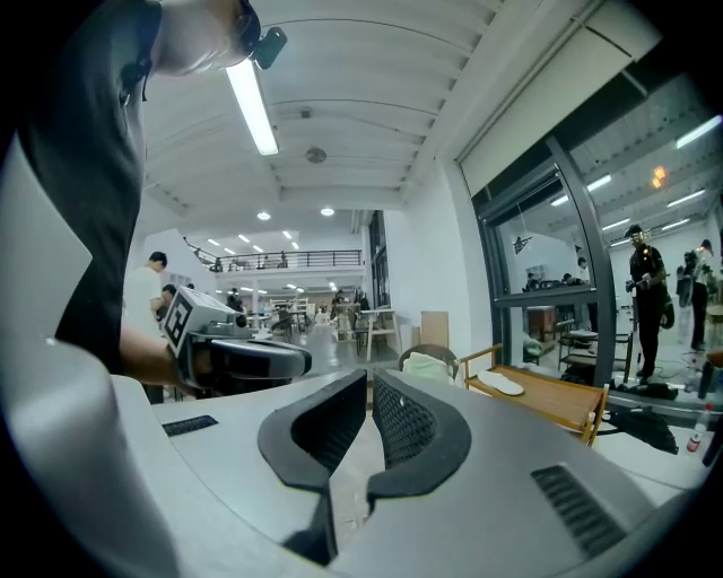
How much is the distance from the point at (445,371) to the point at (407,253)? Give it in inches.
73.0 inches

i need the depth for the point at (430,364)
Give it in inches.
53.9 inches

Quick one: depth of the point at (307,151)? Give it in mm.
1338 millimetres

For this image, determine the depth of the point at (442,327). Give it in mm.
1735 millimetres

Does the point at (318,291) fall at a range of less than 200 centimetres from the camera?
no

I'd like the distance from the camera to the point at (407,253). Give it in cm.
265.8 centimetres

